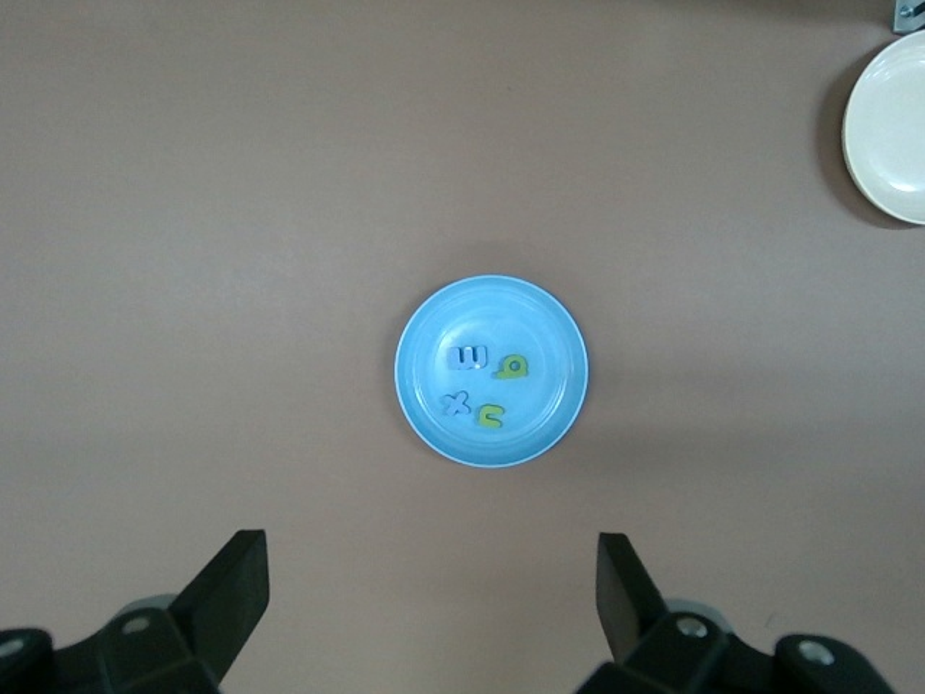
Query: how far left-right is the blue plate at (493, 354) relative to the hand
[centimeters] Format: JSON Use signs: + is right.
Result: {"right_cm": 3.8}
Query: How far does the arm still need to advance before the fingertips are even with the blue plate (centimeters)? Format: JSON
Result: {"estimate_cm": 43.7}
